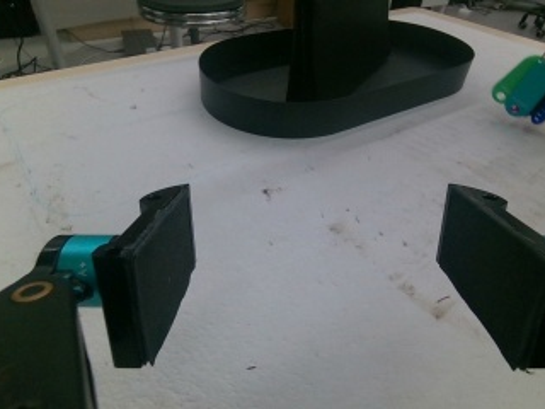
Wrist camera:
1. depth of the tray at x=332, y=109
27.8 centimeters
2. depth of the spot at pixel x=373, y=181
24.8 centimeters
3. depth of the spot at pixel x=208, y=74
34.3 centimeters
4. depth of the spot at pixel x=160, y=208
8.9 centimeters
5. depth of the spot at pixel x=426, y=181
25.0 centimeters
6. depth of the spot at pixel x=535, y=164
27.1 centimeters
